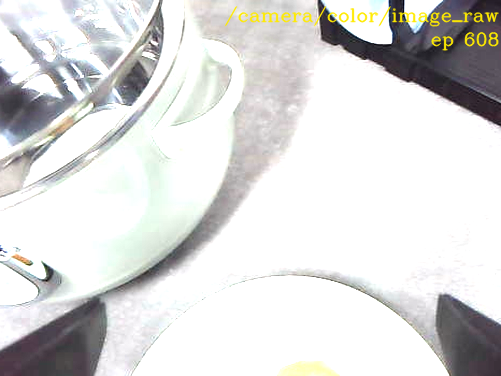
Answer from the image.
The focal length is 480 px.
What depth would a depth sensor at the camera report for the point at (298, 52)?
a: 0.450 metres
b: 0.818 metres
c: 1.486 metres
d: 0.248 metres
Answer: a
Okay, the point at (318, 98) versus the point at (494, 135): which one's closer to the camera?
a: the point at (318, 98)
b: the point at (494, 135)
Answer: b
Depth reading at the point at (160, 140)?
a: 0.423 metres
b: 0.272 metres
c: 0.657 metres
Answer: b
